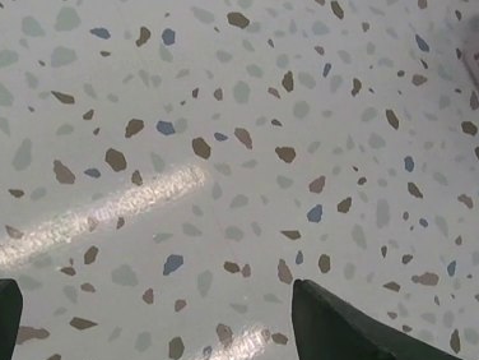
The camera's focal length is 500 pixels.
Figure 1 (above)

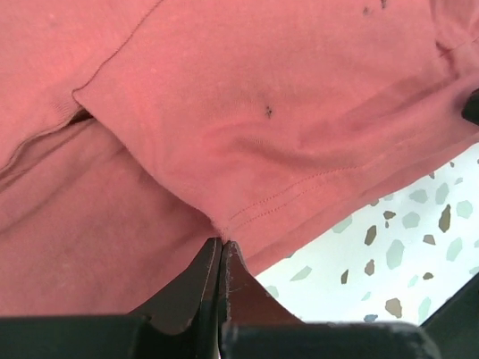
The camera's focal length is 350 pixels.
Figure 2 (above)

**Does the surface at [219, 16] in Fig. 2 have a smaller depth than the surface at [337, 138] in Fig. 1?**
yep

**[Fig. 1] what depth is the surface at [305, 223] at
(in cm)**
42.4 cm

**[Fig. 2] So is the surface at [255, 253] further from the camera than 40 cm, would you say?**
nope

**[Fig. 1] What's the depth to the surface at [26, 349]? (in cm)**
30.5 cm

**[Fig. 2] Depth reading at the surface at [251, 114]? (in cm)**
17.6 cm

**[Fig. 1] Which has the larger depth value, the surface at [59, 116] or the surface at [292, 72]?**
the surface at [292, 72]

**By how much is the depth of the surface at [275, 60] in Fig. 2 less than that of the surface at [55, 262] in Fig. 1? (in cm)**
15.0 cm

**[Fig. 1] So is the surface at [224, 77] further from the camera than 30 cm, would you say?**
yep

